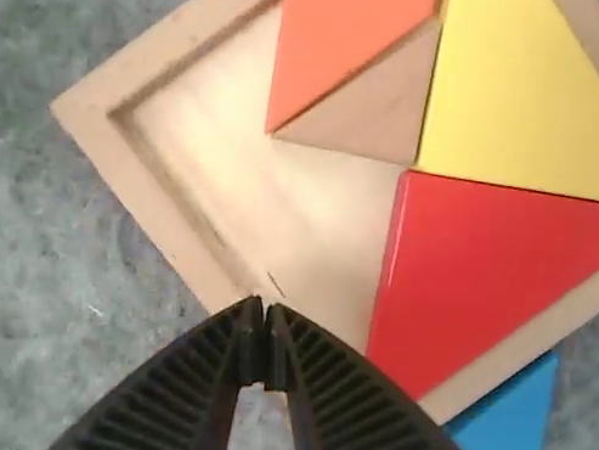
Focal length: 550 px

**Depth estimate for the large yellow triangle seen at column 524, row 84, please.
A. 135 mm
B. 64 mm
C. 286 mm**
A. 135 mm

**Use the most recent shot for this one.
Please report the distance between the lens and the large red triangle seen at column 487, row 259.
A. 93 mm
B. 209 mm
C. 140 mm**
C. 140 mm

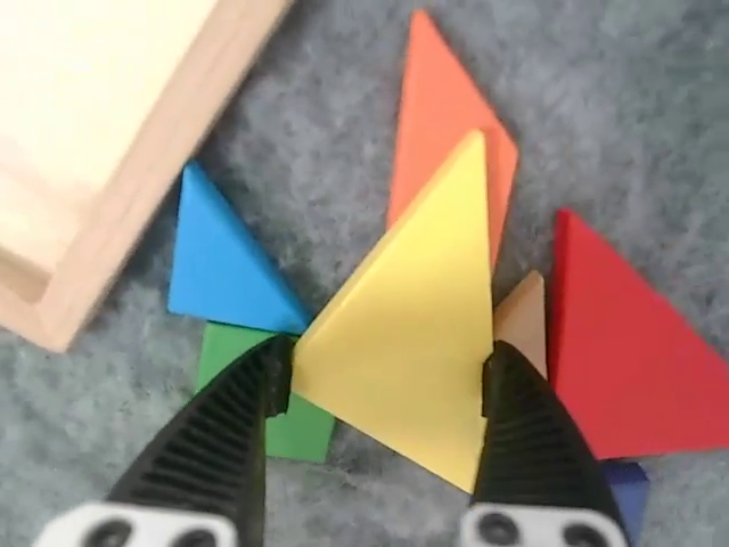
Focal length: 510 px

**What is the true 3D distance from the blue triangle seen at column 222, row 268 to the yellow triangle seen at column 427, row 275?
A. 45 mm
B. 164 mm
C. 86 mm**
A. 45 mm

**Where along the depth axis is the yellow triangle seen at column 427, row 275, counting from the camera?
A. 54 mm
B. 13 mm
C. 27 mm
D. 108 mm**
D. 108 mm

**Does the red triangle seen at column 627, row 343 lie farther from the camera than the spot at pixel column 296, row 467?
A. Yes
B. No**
B. No

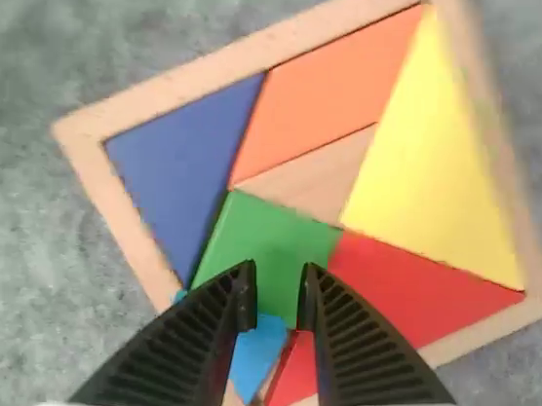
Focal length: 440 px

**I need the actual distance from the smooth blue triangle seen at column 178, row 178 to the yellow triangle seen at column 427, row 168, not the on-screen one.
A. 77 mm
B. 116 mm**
A. 77 mm

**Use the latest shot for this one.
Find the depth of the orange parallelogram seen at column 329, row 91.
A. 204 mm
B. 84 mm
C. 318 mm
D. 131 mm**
D. 131 mm

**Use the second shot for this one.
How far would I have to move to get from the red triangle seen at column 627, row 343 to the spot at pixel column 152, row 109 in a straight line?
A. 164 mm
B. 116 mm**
B. 116 mm

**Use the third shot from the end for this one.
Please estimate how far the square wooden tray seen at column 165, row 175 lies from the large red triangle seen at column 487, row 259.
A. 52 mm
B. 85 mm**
B. 85 mm

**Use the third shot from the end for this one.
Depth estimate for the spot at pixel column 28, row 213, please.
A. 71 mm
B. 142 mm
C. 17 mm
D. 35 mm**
B. 142 mm

